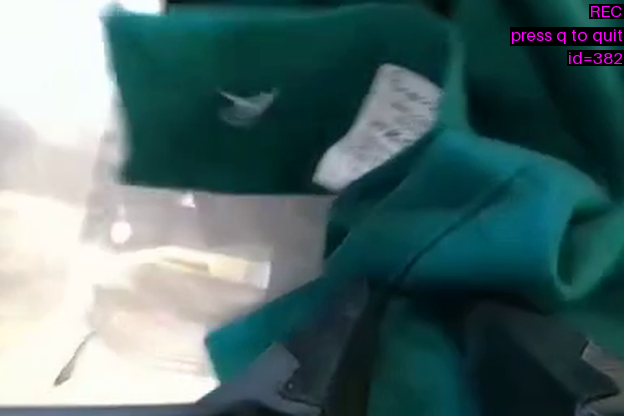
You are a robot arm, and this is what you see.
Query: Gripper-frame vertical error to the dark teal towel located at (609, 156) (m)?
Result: up 0.026
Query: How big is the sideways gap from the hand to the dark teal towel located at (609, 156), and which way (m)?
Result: right 0.041
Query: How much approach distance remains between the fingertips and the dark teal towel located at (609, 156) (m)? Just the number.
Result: 0.015
